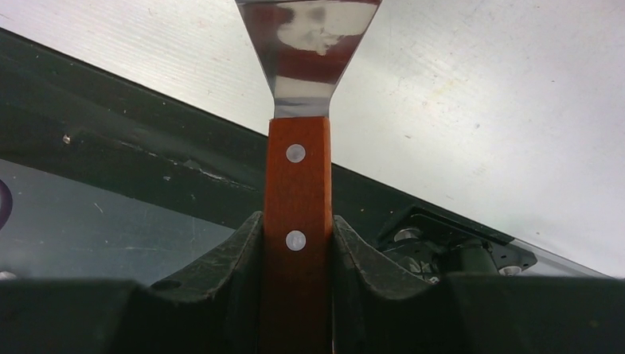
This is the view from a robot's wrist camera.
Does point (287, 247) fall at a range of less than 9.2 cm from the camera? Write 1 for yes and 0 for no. 0
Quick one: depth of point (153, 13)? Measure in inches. 8.8 in
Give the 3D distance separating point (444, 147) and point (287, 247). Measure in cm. 23.6 cm
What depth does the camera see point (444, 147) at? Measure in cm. 30.9 cm
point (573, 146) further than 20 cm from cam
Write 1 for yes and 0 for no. 1
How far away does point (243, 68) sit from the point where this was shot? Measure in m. 0.253 m
